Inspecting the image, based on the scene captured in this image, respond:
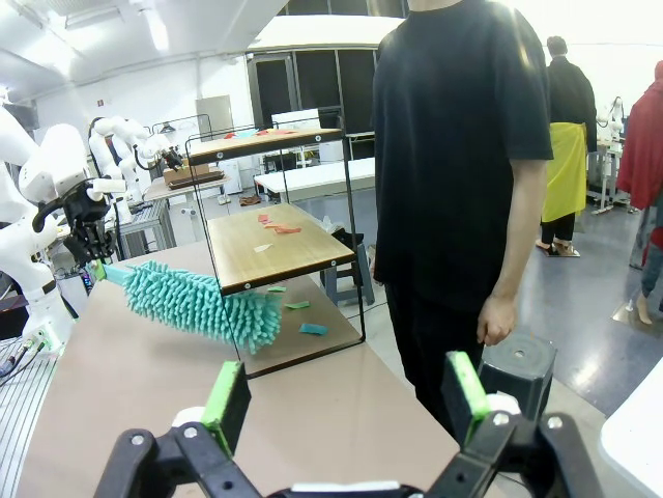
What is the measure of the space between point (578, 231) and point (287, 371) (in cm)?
329.7

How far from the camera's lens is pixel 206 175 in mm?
2477

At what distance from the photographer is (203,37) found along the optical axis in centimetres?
445.1

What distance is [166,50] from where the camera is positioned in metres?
4.598

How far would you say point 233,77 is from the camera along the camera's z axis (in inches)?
232.01

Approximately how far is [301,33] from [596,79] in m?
4.792

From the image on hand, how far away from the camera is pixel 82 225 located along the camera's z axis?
600 mm

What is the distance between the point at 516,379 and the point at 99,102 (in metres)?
6.716

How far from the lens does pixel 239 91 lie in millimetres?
6020

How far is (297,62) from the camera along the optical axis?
20.825 ft

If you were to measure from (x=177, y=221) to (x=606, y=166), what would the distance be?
14.229 ft

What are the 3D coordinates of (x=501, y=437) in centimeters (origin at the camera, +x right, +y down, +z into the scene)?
(4.5, 4.7, 8.4)

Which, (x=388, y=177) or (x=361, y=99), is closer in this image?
(x=388, y=177)

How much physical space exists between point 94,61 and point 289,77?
3522 mm

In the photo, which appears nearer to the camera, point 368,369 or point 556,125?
point 368,369

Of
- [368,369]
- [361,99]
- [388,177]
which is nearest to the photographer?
[368,369]

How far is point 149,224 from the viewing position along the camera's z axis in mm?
2265

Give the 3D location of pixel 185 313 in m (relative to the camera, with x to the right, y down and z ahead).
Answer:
(-0.233, 0.086, 0.562)

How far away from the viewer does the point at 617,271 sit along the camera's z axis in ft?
6.963

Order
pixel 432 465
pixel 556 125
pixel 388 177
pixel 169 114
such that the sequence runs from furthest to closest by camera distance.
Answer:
1. pixel 169 114
2. pixel 556 125
3. pixel 388 177
4. pixel 432 465

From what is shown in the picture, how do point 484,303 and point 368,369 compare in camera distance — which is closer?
point 368,369

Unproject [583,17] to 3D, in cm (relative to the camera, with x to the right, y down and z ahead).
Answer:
(328.9, -316.2, 327.1)

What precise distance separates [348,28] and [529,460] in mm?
7329
